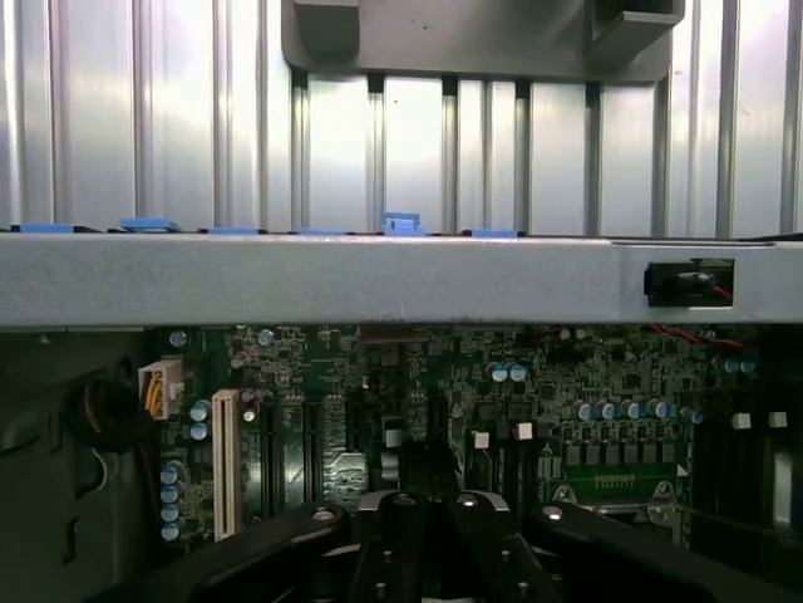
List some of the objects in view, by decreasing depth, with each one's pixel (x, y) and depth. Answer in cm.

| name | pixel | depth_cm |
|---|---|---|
| green circuit board | [590, 413] | 25.0 |
| gray plastic bracket | [611, 42] | 24.4 |

